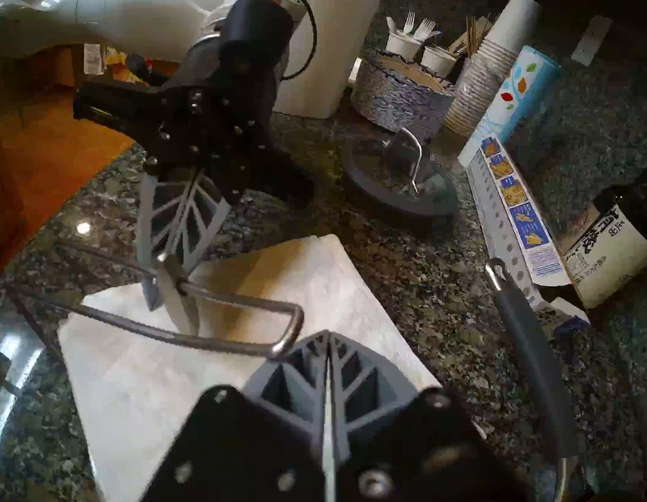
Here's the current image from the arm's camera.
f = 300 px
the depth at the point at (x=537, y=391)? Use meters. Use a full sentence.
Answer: In camera coordinates, the point at (x=537, y=391) has a depth of 0.173 m.
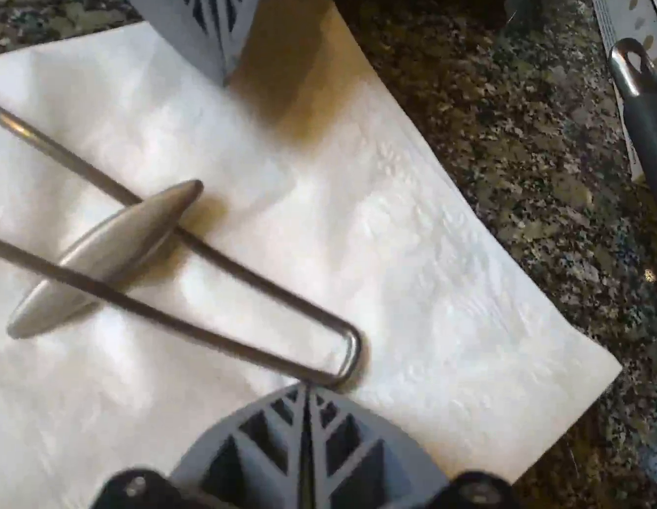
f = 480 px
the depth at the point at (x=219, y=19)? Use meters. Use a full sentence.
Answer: In camera coordinates, the point at (x=219, y=19) has a depth of 0.108 m.
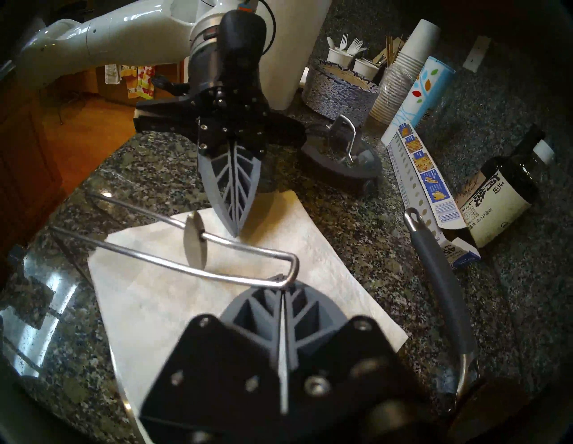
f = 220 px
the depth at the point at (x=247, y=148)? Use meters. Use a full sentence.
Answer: In camera coordinates, the point at (x=247, y=148) has a depth of 0.168 m.
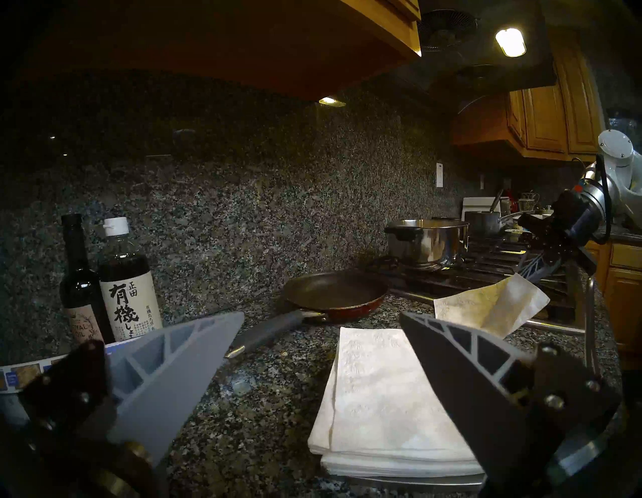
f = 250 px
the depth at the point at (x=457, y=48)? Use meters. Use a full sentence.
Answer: In camera coordinates, the point at (x=457, y=48) has a depth of 0.633 m.
